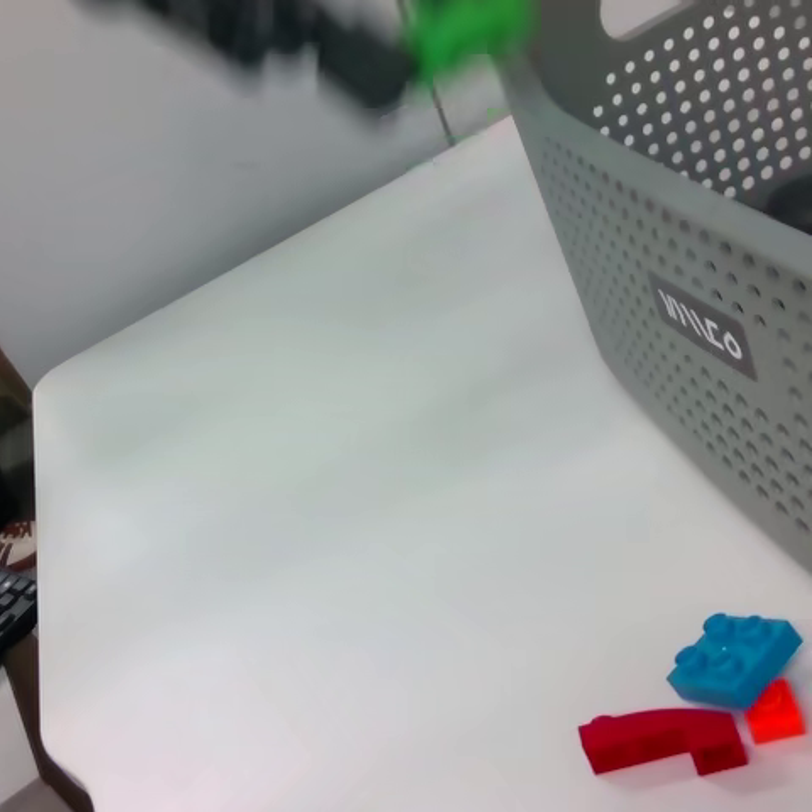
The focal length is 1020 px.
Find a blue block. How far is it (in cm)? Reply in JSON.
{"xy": [738, 655], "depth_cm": 32.8}
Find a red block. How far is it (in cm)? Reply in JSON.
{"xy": [618, 743], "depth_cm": 32.6}
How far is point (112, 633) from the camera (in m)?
0.50
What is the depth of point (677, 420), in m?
0.39
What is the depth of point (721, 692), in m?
0.32
